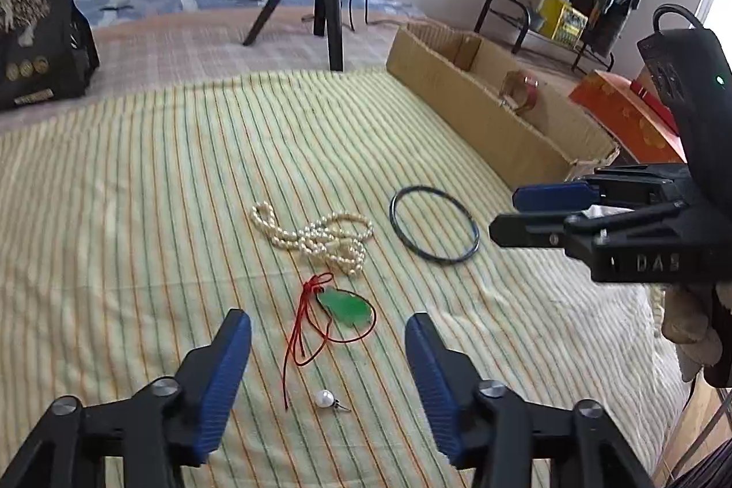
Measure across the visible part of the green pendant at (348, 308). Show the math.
Physical span ≈ 3.1 cm
Edge pixels: (317, 300), (371, 315)
Apparent span = √((371 - 317)² + (315 - 300)²) = 56 px
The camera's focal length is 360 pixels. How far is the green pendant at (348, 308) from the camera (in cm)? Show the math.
Distance from the camera = focal length × physical span / apparent span = 360 × 3.1 / 56 = 19.9 cm
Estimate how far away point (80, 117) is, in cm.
24.8
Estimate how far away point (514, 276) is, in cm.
23.0
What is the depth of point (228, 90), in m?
0.31
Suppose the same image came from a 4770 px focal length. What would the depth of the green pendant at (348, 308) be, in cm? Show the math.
Distance from the camera = focal length × physical span / apparent span = 4770 × 3.1 / 56 = 264.1 cm
